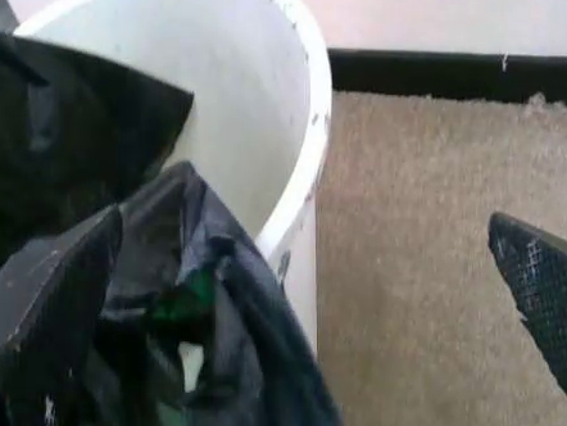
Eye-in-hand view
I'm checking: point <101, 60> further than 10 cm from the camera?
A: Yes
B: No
A
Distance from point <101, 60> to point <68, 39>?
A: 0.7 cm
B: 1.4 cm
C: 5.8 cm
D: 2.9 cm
D
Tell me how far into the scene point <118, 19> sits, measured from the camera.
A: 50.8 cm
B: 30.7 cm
B
